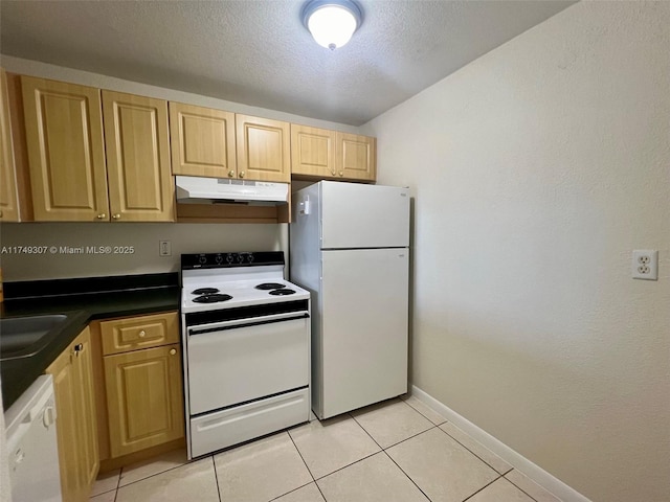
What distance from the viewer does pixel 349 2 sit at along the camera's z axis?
51.4 inches

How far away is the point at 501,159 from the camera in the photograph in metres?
1.68

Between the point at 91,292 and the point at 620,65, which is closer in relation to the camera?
the point at 620,65

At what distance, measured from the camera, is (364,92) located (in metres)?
2.18

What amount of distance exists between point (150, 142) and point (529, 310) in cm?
238

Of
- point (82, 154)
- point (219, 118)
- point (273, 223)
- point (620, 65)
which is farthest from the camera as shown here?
point (273, 223)

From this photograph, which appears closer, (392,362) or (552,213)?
(552,213)

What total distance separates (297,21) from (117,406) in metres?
2.19

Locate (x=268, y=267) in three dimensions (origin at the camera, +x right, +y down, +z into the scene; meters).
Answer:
(-0.55, 0.13, 2.46)

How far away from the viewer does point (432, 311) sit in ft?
7.15

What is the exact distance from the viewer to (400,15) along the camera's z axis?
1.40 metres

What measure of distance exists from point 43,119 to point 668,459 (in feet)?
10.7

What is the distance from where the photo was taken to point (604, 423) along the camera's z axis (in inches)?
52.2

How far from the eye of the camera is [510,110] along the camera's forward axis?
163 centimetres

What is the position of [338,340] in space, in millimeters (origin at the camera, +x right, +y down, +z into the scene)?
(25, 613, 2037)

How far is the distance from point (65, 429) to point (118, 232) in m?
1.30

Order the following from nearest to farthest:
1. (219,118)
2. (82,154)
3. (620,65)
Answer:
(620,65) < (82,154) < (219,118)

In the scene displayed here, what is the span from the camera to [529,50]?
1530 mm

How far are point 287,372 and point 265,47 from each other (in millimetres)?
1942

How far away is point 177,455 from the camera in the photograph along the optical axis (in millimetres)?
1768

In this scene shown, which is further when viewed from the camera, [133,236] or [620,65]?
[133,236]

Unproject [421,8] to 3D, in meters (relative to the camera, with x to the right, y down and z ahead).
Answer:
(0.40, -1.12, 1.37)

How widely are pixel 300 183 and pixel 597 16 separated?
2.02 m
